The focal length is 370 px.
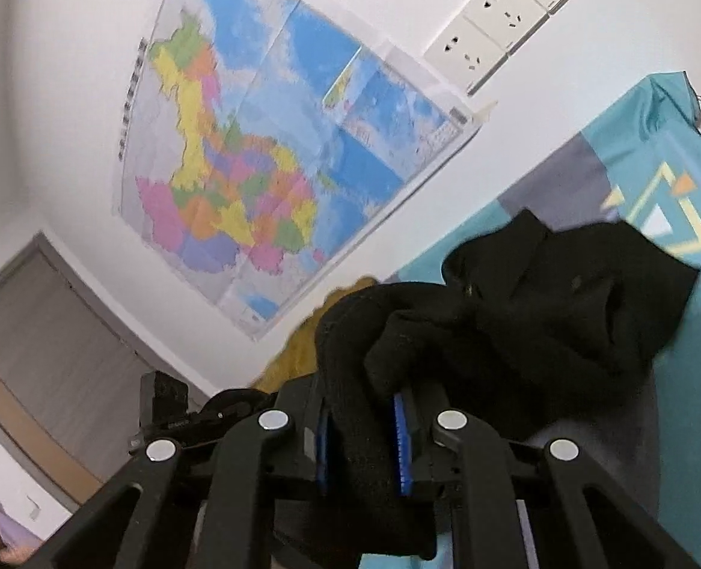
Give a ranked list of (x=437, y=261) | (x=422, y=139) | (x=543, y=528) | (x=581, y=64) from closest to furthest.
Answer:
1. (x=543, y=528)
2. (x=581, y=64)
3. (x=422, y=139)
4. (x=437, y=261)

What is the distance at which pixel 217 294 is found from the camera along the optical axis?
110.6 centimetres

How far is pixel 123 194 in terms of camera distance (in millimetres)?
1000

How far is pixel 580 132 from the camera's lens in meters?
0.394

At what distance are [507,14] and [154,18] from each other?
2.168 ft

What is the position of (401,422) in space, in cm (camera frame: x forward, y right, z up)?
(8.4, 1.2, -3.3)

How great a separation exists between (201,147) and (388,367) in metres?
0.773

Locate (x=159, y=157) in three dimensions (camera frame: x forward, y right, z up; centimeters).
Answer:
(80.4, -48.2, 31.1)

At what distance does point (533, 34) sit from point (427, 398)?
463 mm

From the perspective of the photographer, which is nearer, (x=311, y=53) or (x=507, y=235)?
(x=507, y=235)

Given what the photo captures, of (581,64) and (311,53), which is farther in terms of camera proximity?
(311,53)

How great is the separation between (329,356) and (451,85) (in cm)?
46.6

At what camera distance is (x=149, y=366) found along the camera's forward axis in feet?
5.605

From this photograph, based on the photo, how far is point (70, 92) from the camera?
0.796 m

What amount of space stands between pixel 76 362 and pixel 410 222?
1866 millimetres

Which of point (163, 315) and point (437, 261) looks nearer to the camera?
point (437, 261)

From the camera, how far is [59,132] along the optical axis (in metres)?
0.968

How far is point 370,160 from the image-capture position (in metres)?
0.578

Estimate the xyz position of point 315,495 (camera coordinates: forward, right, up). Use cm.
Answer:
(7.2, -0.8, -4.6)

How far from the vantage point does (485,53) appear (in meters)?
0.386

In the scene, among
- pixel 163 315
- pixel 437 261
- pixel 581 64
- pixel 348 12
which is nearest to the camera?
pixel 581 64

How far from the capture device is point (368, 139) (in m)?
0.552

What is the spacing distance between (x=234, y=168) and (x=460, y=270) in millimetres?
522
